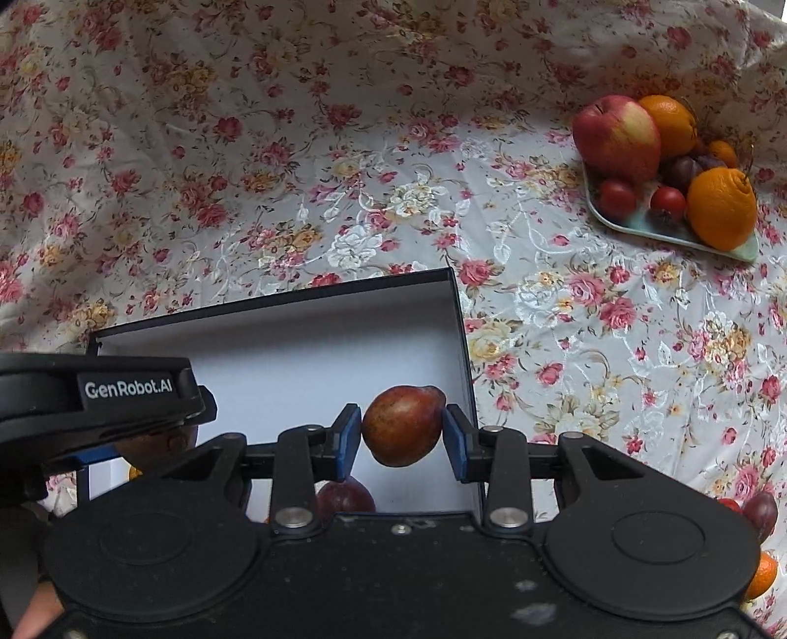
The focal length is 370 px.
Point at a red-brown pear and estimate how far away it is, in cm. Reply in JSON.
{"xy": [403, 423], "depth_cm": 12.0}
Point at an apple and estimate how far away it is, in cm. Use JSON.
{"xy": [617, 136], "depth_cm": 21.0}
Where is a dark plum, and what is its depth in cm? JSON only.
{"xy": [345, 497], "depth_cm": 18.0}
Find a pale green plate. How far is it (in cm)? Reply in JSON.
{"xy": [635, 228], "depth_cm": 24.3}
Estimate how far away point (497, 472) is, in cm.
7.2
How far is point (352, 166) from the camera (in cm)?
32.1
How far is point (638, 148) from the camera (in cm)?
20.7
